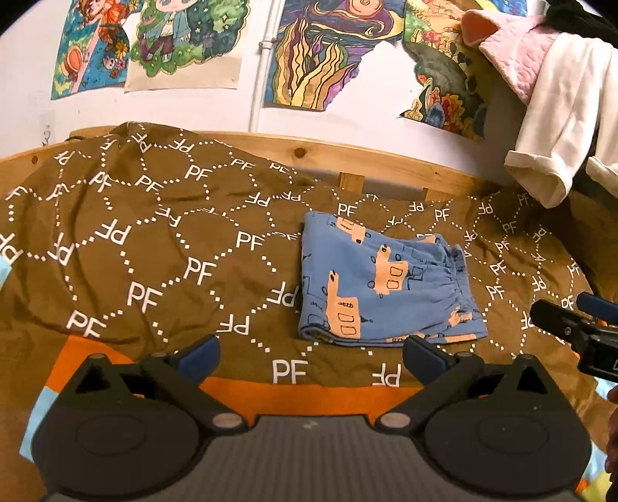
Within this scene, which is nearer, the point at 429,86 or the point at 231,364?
the point at 231,364

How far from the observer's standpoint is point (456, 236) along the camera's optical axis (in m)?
0.480

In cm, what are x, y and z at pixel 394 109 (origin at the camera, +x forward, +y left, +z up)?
(53.5, -18.1, 34.1)

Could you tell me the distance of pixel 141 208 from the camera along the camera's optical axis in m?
0.269

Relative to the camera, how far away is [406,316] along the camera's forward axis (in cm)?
28.3

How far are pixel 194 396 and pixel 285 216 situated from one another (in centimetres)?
36.2

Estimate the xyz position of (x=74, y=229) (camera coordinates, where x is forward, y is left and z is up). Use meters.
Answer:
(0.206, 0.231, 0.037)

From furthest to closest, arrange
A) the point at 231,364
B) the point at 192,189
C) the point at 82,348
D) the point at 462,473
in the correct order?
1. the point at 192,189
2. the point at 231,364
3. the point at 82,348
4. the point at 462,473

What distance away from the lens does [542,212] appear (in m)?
0.438

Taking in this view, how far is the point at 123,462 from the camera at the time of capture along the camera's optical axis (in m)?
0.037

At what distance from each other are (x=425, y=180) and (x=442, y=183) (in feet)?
0.144

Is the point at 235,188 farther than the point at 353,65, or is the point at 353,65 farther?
the point at 353,65

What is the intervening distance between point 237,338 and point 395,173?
0.441 metres

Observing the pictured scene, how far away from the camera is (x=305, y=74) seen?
48.1cm

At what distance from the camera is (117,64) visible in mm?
394

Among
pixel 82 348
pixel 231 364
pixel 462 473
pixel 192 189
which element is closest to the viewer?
pixel 462 473

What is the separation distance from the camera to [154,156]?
1.098 feet

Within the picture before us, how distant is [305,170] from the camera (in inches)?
20.22

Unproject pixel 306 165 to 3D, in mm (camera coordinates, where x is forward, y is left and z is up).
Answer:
(508, 10, 188)

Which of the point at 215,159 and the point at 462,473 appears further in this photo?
the point at 215,159

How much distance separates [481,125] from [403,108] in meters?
0.226

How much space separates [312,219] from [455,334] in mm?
229

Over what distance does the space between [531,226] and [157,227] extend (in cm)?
62.3
